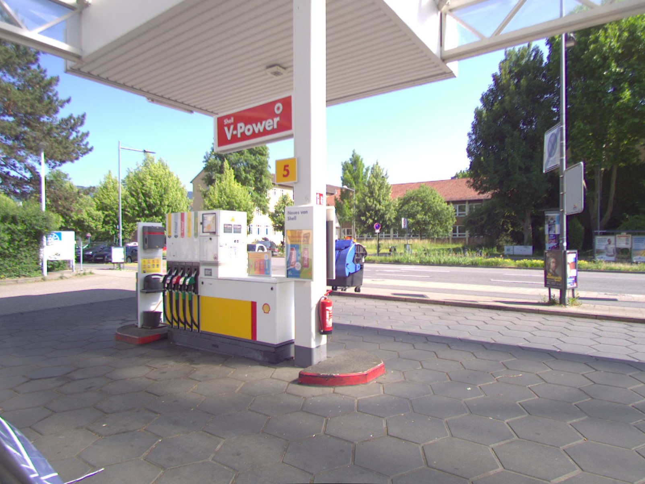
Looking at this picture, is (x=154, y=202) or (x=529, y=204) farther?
(x=529, y=204)

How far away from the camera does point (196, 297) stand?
577 centimetres

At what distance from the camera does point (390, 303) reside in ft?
31.8

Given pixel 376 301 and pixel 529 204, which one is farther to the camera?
pixel 529 204

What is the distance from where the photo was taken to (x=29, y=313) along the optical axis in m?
9.46

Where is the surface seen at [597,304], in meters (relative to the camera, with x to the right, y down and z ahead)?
(6.78, 1.50, 9.70)

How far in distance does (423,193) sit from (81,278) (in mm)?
46184

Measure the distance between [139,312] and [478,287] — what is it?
1126 cm

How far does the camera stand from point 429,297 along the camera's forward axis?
35.8ft

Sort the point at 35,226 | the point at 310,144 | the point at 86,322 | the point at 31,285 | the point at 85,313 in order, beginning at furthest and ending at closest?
the point at 35,226
the point at 31,285
the point at 85,313
the point at 86,322
the point at 310,144

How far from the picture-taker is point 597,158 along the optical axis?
105ft

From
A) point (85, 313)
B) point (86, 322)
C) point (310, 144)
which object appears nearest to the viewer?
point (310, 144)

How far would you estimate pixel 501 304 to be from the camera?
9.23 metres

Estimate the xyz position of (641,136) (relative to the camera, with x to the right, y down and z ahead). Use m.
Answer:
(26.51, -8.47, 32.47)

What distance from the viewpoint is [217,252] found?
5531 millimetres

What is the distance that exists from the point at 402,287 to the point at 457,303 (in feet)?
15.4

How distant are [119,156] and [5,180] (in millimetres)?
8688

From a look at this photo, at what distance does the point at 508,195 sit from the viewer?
37578 millimetres

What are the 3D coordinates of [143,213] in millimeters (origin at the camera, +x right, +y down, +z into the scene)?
(-13626, -2096, 31229)

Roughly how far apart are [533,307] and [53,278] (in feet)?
60.2

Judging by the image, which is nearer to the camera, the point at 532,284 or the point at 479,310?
the point at 479,310

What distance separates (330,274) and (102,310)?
7.16m

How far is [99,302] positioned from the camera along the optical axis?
10.9m
